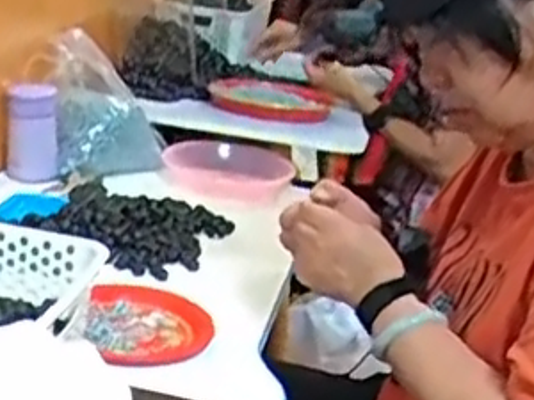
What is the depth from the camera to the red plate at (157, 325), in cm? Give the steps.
Edges: (85, 321), (214, 333)
Real size parallel to the image plane ≈ 13.2 cm
Size in pixels = √((214 - 85)² + (333 - 321)²) = 130 px
Focal length ≈ 1020 px
Depth = focal length · real size / size in pixels = 1020 · 13.2 / 130 = 103.6 cm
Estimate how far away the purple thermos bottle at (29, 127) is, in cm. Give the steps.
Edges: (33, 83), (31, 182)
Real size parallel to the image plane ≈ 13.9 cm
Size in pixels = √((33 - 31)² + (182 - 83)²) = 99 px
Depth = focal length · real size / size in pixels = 1020 · 13.9 / 99 = 143.2 cm
